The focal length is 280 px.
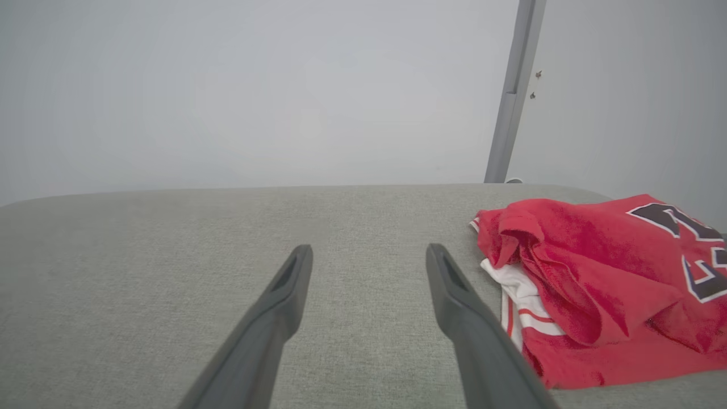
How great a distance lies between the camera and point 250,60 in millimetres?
485

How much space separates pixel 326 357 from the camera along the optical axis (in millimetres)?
192

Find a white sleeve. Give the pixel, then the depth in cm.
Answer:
(519,295), 21.1 cm

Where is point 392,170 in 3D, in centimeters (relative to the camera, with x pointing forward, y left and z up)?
(59.2, -6.2, 7.3)

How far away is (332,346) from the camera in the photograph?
0.650 ft

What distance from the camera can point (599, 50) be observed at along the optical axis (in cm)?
51.9

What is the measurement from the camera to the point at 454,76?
50.8 centimetres

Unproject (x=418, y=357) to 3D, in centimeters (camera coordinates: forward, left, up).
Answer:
(19.0, -3.8, -10.4)

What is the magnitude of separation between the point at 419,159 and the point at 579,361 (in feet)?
1.495

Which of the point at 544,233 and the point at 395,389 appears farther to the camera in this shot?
the point at 544,233

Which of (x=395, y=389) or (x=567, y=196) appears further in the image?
(x=567, y=196)

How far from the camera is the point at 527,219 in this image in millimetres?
202

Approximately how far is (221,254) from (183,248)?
51mm

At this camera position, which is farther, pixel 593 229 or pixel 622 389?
pixel 593 229

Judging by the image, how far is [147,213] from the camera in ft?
1.227

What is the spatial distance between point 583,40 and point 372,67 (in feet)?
1.347

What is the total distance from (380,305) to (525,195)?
28.4 cm

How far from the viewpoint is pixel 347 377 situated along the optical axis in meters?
0.181
